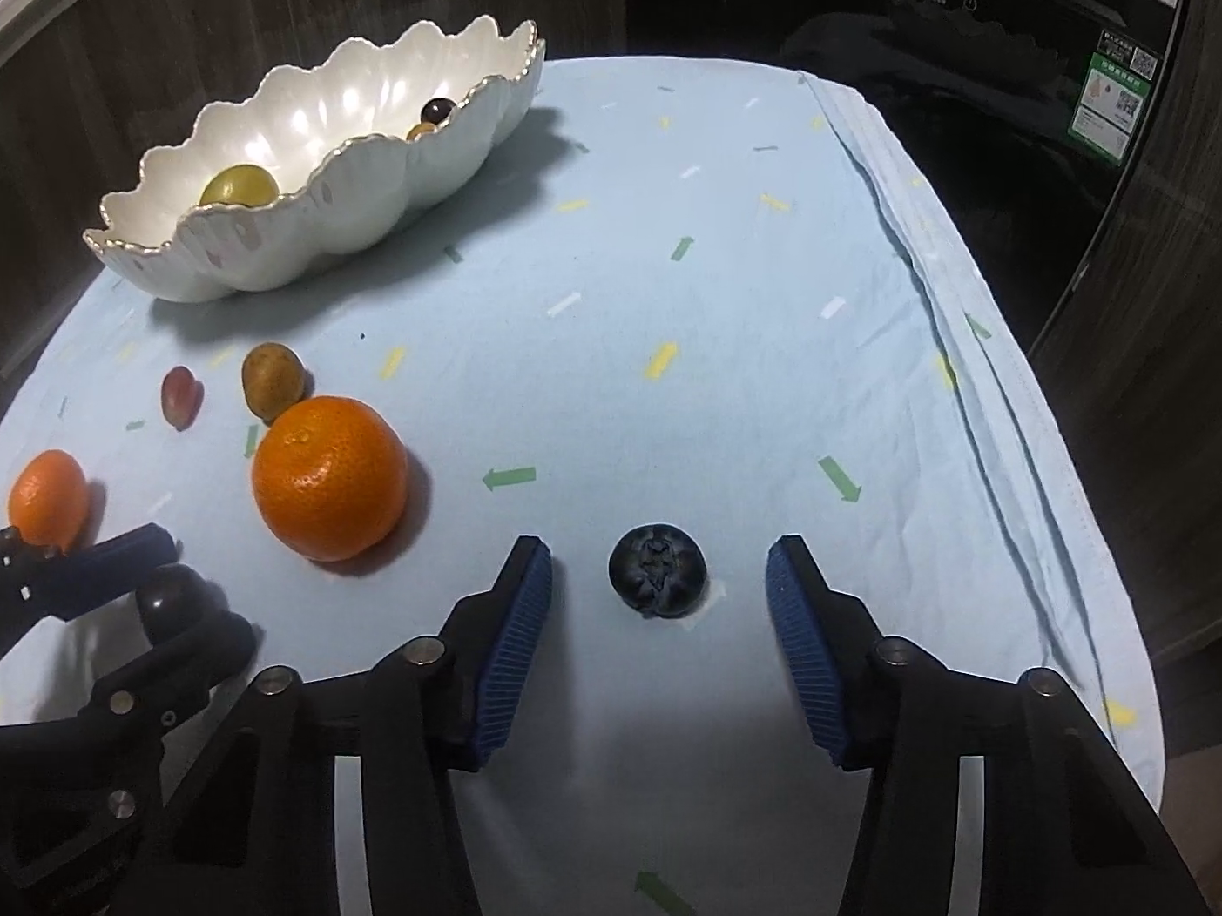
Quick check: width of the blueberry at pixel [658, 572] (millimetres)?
23 millimetres
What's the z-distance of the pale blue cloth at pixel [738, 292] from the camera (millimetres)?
190 millimetres
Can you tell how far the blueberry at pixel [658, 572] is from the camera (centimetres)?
11.5 centimetres
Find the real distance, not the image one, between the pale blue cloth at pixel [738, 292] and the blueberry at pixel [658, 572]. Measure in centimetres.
11.2 centimetres
